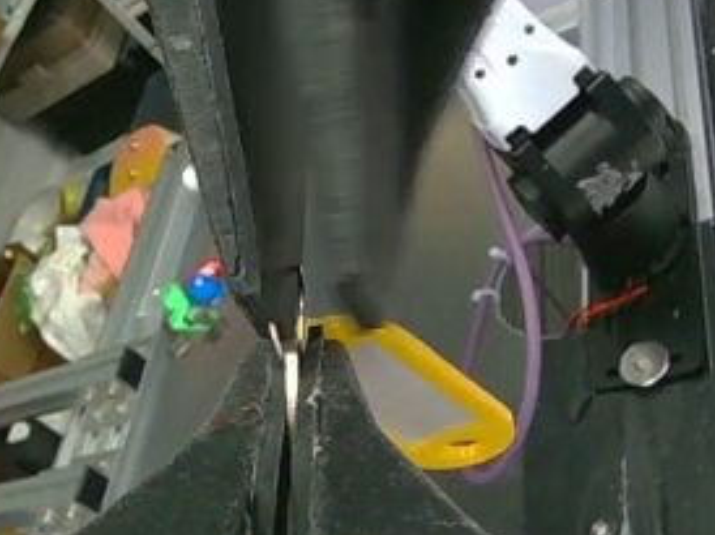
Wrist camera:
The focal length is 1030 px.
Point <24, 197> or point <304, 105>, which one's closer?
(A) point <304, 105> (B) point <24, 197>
(A)
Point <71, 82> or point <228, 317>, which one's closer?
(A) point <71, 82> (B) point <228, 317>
(B)
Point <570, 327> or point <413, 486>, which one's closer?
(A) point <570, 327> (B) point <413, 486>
(B)
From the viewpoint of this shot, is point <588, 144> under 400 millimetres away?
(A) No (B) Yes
(A)
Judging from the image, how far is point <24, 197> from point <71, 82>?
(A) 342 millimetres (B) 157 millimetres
(A)
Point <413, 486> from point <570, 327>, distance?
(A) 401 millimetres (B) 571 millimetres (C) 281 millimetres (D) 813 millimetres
(B)
